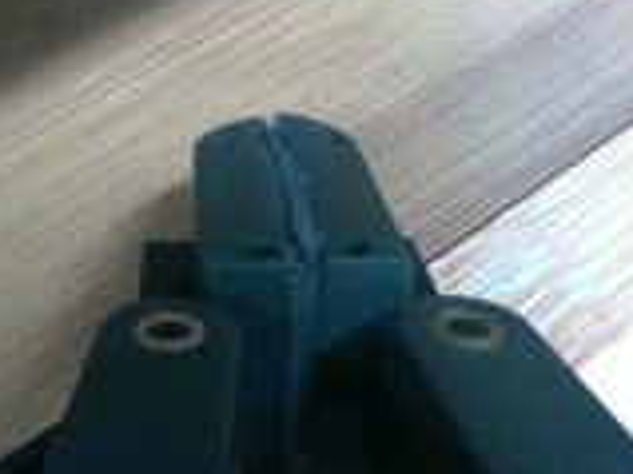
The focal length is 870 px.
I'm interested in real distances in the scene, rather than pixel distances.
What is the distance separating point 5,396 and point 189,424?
52 mm

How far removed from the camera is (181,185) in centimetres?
12.0

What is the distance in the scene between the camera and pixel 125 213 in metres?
0.117

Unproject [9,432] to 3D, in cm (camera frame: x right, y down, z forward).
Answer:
(-3.7, 2.4, 10.3)

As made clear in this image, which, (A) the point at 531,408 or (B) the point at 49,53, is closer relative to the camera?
(A) the point at 531,408

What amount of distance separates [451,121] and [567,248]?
0.083ft

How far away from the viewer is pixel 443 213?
118 millimetres

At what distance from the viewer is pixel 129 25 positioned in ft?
0.436

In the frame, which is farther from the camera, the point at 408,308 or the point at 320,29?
the point at 320,29

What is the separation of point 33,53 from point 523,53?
0.244 feet

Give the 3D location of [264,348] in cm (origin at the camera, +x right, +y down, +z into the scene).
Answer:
(-0.5, 1.0, 7.9)

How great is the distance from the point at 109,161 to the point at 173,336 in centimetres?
5.4

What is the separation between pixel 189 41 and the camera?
131 millimetres

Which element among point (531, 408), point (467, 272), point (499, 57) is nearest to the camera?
point (531, 408)

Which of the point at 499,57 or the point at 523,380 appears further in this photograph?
the point at 499,57

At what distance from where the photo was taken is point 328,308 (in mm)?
79

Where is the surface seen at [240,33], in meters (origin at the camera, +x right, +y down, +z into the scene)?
(-0.012, -0.032, 0.132)

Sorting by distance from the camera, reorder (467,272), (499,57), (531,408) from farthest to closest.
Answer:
(499,57)
(467,272)
(531,408)

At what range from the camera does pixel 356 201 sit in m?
0.086

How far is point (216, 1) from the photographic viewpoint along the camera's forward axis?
0.135m

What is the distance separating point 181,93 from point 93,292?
0.034 m

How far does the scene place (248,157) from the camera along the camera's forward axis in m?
0.091

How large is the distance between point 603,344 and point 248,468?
0.048 meters
